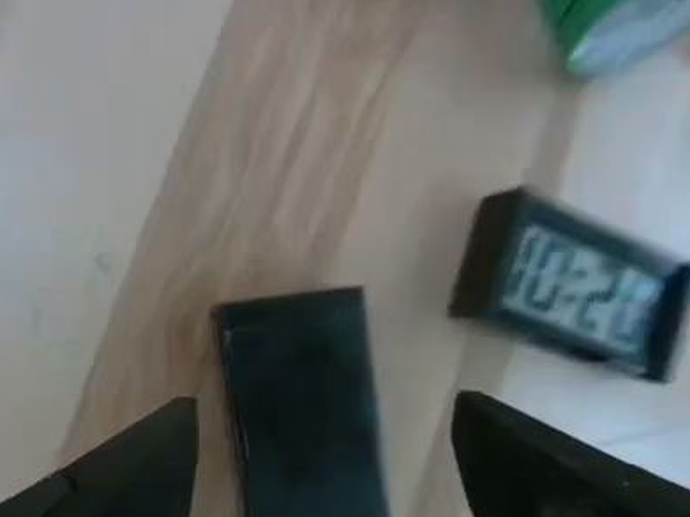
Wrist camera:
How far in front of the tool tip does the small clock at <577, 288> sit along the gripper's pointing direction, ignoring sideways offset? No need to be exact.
5 cm
